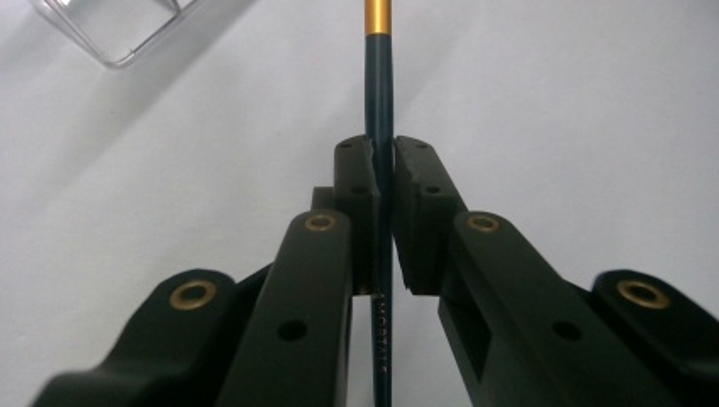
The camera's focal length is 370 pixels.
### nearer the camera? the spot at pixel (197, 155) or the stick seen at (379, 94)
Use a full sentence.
The nearer to the camera, of the spot at pixel (197, 155) and the stick seen at (379, 94), is the stick seen at (379, 94).

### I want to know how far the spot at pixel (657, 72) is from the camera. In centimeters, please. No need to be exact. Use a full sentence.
The spot at pixel (657, 72) lies at roughly 20 cm from the camera.

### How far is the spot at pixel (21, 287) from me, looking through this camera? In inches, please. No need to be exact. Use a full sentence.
From where the picture was taken, the spot at pixel (21, 287) is about 6 in away.

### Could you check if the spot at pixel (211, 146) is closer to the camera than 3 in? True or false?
False

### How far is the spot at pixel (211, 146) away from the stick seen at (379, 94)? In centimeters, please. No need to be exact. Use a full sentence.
The spot at pixel (211, 146) and the stick seen at (379, 94) sit about 10 cm from each other.

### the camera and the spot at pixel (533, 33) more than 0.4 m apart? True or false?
False

